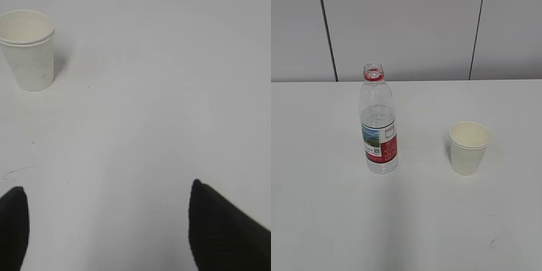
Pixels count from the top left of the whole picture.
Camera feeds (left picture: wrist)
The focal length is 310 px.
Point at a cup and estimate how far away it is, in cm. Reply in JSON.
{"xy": [27, 51], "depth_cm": 37.7}
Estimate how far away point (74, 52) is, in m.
0.505
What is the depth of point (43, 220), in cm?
34.0
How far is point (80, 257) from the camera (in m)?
0.319
